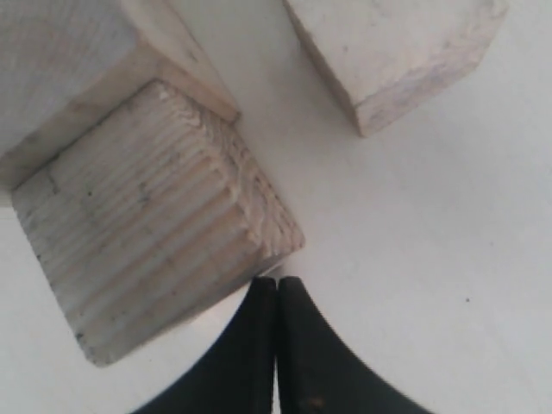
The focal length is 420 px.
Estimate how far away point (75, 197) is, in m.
0.10
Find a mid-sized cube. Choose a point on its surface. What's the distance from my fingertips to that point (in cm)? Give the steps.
Where the fingertips would meet: pixel (272, 303), depth ≈ 12.0 cm
Mid-sized cube: pixel (156, 215), depth ≈ 9.5 cm
Ahead = object depth - fingertip depth = 9.5 - 12.0 = -2.5 cm
Right of the fingertips ≈ -2.6 cm
Down from the fingertips ≈ -2.6 cm
Distance = sqrt(ahead^2 + right^2 + down^2) = sqrt((-2.5)^2 + (-2.6)^2 + (-2.6)^2) = 4.4 cm
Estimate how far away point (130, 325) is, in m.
0.10
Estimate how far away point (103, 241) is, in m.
0.10
